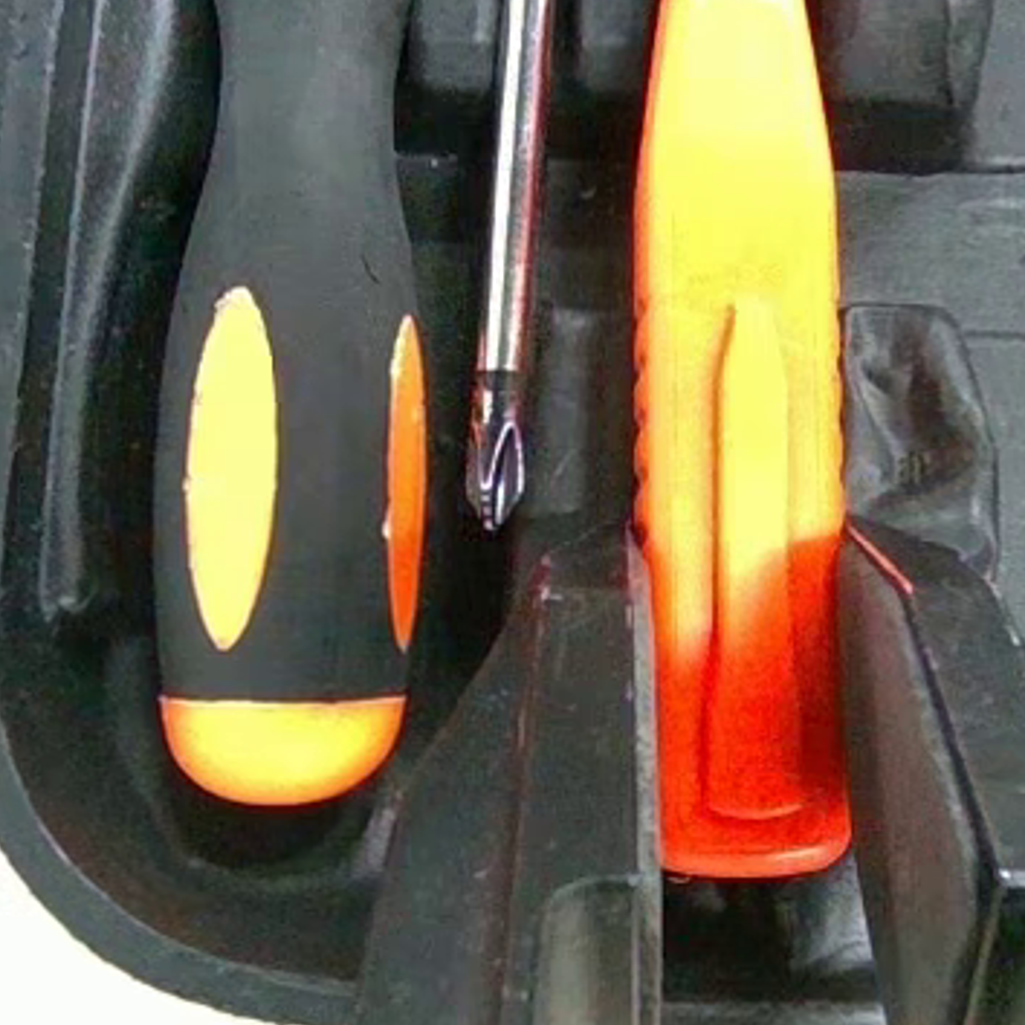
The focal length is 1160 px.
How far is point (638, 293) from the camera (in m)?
0.098
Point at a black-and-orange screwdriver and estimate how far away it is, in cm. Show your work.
Location: (285, 383)
Opposite edges: (166, 351), (421, 351)
Size in the image = 421 - 166 = 255 px
True size: about 2.1 cm
Depth = focal length * true size / size in the image = 1160 * 2.1 / 255 = 9.6 cm
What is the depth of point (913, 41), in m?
0.105
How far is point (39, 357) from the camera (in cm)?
9.5
